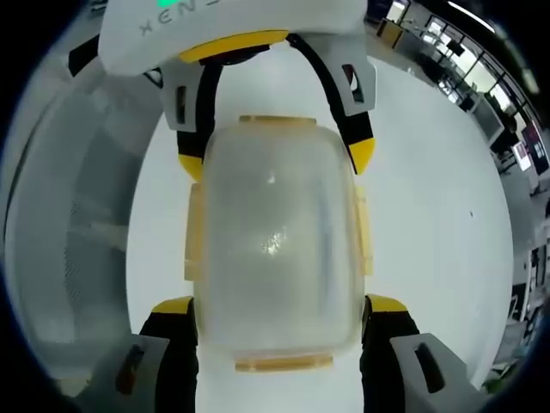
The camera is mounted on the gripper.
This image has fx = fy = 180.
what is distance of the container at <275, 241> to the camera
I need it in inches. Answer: 4.7 inches
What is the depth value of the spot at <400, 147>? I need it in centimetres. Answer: 23.4 centimetres
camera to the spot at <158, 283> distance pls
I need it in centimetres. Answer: 15.4 centimetres
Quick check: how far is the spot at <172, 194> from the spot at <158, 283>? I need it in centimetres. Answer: 10.1 centimetres
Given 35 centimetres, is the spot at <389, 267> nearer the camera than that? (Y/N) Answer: Y
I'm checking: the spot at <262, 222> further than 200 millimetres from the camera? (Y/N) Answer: N
